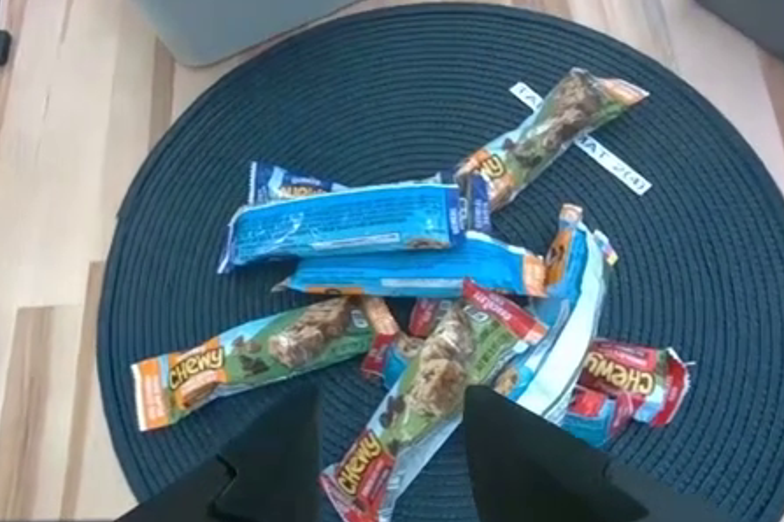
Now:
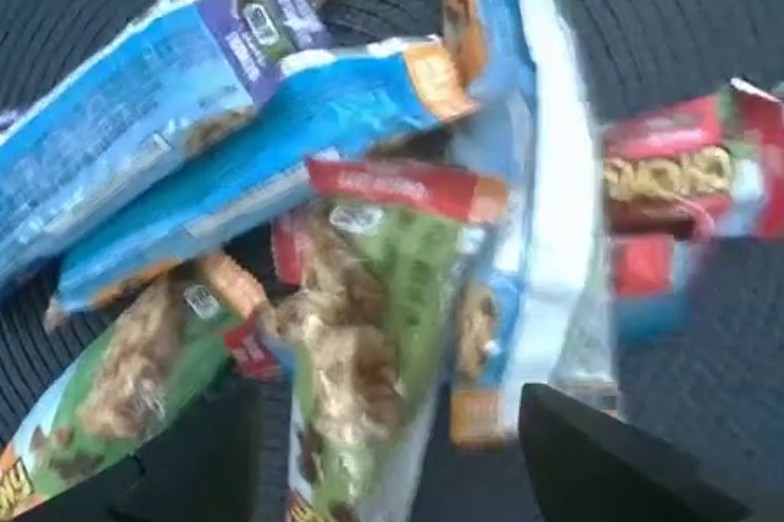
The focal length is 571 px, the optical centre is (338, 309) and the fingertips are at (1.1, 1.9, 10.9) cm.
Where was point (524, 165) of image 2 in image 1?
[557, 328]
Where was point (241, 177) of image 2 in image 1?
[423, 270]
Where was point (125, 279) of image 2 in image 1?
[331, 287]
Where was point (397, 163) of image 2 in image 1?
[504, 300]
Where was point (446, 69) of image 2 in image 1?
[540, 273]
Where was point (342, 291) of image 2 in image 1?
[455, 340]
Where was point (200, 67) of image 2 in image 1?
[433, 215]
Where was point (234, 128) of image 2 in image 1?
[433, 248]
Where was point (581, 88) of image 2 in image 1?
[596, 311]
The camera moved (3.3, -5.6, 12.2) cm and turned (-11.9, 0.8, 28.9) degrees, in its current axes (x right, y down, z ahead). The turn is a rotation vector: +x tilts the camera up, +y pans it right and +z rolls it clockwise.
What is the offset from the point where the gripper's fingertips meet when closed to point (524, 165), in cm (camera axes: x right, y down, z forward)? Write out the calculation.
Same point in image 1: (557, 328)
Lens distortion: small
Without the rotation = (557, 328) rotated by (11.9, -0.8, -28.9) degrees = (507, 103)
Parallax in y = 103 - 165 = -62 px
Pixels from centre = 103 - 309 = -206 px
Depth = (focal length × move down - pixels from centre × move ahead) / parallax = (571 × (-5.6) - (-206) × 12.2) / (-62) = (-3197.6 - (-2513.2)) / (-62) = -684.4 / (-62) = 11.0 cm
Right of the camera = (x - centre x) × depth / focal length = (524 - 338) × 11.0 / 571 = 3.6 cm
Down from the camera = (y - centre y) × depth / focal length = (165 - 309) × 11.0 / 571 = -2.8 cm
Offset = (right, down, depth) - fingertips = (3.6, -2.8, 11.0) - (1.1, 1.9, 10.9) = (2.5, -4.7, 0.1) cm
If I closed now, would that point be between the fingertips? no
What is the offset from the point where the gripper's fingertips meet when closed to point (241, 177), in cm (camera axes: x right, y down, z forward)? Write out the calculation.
Same point in image 1: (423, 270)
Lens distortion: small
Without the rotation = (423, 270) rotated by (11.9, -0.8, -28.9) degrees = (358, 116)
Parallax in x = 358 - 241 = 117 px
Pixels from centre = 358 - 338 = 20 px
Depth = (focal length × move right - pixels from centre × move ahead) / parallax = (571 × 3.3 - 20 × 12.2) / 117 = (1884.3 - 244) / 117 = 1640.3 / 117 = 14.0 cm
Right of the camera = (x - centre x) × depth / focal length = (241 - 338) × 14.0 / 571 = -2.4 cm
Down from the camera = (y - centre y) × depth / focal length = (177 - 309) × 14.0 / 571 = -3.2 cm
Offset = (right, down, depth) - fingertips = (-2.4, -3.2, 14.0) - (1.1, 1.9, 10.9) = (-3.5, -5.1, 3.1) cm
If I closed now, would that point be between the fingertips? no
